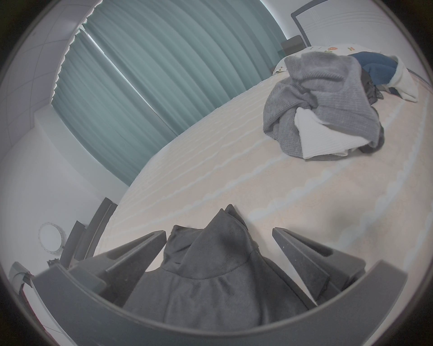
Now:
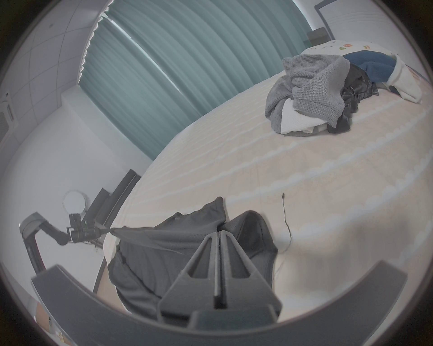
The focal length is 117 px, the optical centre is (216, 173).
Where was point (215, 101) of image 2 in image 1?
[192, 118]
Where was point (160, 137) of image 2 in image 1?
[135, 161]
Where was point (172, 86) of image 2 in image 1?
[146, 105]
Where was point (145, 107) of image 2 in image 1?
[118, 128]
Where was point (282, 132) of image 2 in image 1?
[305, 156]
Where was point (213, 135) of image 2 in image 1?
[195, 160]
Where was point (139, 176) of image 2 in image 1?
[115, 204]
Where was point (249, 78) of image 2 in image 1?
[225, 92]
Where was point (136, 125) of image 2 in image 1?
[109, 149]
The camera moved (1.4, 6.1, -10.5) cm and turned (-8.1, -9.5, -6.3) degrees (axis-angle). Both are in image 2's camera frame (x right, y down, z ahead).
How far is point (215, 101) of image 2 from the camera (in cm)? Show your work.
In image 1: (192, 118)
Lens distortion: too large to triangulate
Depth by eye ~ 131.3 cm
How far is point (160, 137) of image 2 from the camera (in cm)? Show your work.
In image 1: (135, 161)
Lens distortion: too large to triangulate
Depth by eye ~ 193.4 cm
